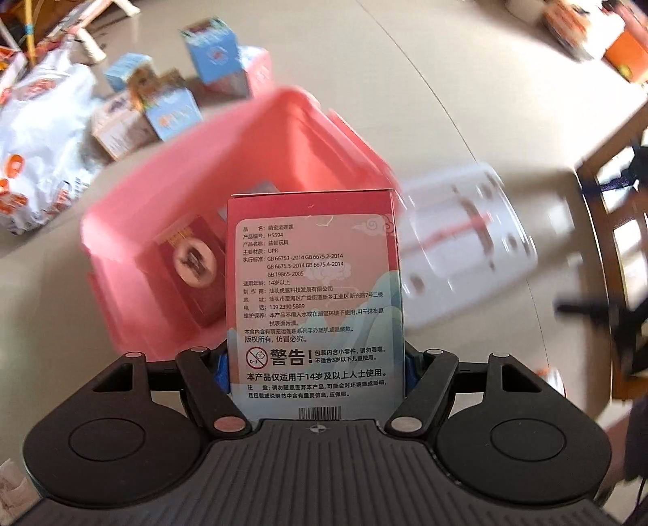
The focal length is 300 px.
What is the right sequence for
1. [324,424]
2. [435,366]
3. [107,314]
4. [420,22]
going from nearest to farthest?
1. [324,424]
2. [435,366]
3. [107,314]
4. [420,22]

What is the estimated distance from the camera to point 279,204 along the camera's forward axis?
4.59 inches

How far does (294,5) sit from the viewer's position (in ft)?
1.93

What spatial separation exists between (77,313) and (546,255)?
758 millimetres

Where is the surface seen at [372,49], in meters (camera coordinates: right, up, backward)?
(0.119, 0.463, -0.521)

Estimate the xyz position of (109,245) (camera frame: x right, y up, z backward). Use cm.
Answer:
(-22.2, 2.1, -26.7)

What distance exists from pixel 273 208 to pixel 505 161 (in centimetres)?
50.8

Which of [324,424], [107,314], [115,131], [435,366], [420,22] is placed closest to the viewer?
[324,424]

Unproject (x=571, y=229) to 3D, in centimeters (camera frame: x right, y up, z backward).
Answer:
(46.7, 6.6, -40.7)

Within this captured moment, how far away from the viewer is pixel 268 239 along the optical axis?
0.12m

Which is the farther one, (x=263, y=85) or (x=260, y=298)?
(x=263, y=85)

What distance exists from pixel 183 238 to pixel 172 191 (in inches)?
2.11

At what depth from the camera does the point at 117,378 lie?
76mm

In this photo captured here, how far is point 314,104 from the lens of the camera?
0.27 meters

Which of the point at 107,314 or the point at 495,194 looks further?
the point at 495,194

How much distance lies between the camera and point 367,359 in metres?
0.11

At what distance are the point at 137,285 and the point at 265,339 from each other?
0.25 m

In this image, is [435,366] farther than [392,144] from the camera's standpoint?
No

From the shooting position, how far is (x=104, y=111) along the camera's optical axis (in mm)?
373

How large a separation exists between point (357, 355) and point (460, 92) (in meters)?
0.61

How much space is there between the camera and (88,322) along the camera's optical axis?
35.9 cm

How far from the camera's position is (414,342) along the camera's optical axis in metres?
0.36

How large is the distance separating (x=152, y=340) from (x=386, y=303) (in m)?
0.24
